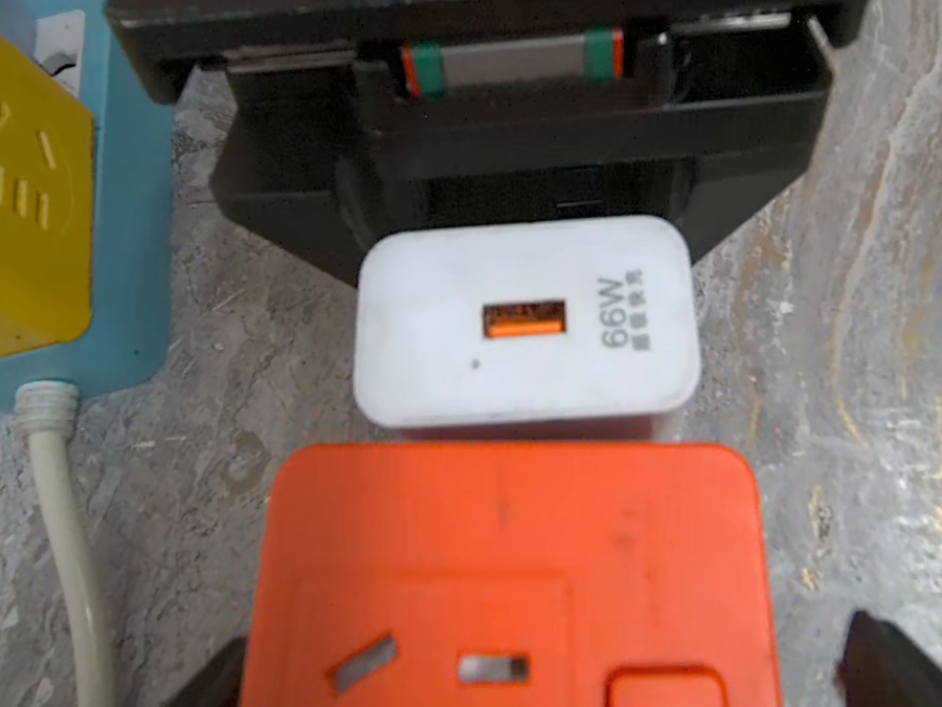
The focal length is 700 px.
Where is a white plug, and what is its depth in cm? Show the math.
Location: (520, 327)
Edges: (357, 326), (696, 326)
Size in the image = 696 - 357 = 339 px
True size ≈ 4.6 cm
Distance from the camera = focal length * true size / size in the image = 700 * 4.6 / 339 = 9.5 cm
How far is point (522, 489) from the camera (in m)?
0.084
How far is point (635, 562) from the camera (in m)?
0.081
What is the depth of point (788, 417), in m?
0.174
